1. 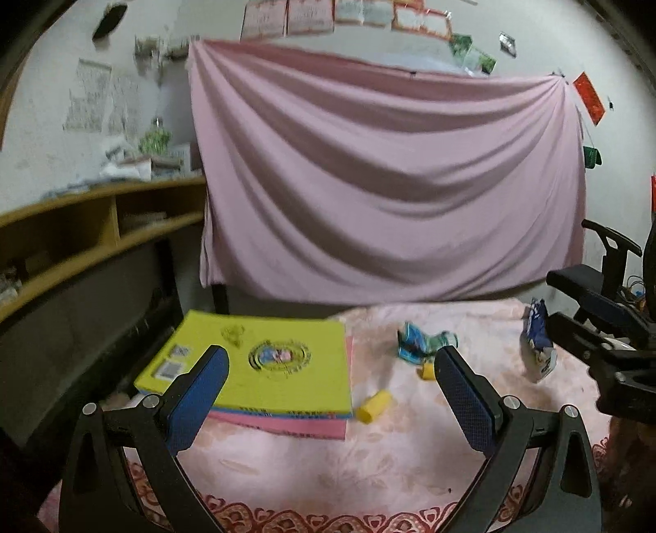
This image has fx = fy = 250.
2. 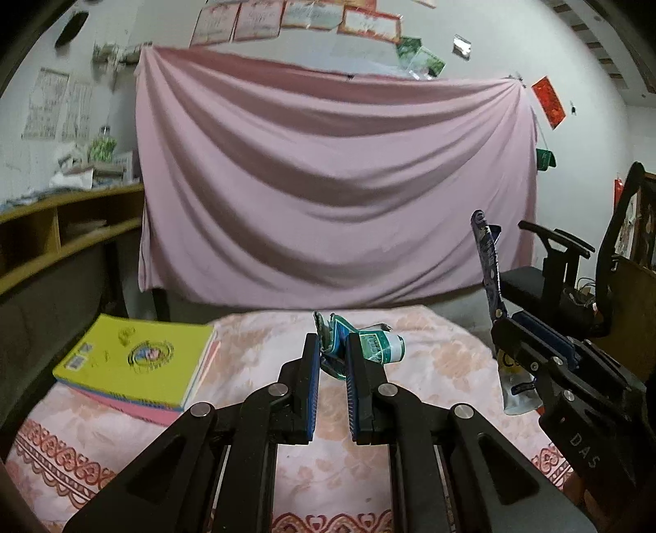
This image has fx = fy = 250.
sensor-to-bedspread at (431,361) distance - 26 cm
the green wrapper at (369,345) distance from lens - 12 cm
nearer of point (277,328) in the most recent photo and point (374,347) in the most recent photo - point (374,347) in the most recent photo
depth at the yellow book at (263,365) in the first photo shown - 22 cm
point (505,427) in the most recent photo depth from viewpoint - 16 cm
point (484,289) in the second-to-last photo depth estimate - 97 cm
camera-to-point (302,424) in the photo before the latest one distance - 17 cm
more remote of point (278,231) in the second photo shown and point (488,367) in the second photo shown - point (278,231) in the second photo shown
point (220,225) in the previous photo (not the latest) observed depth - 81 cm
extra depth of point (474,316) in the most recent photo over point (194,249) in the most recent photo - 42 cm
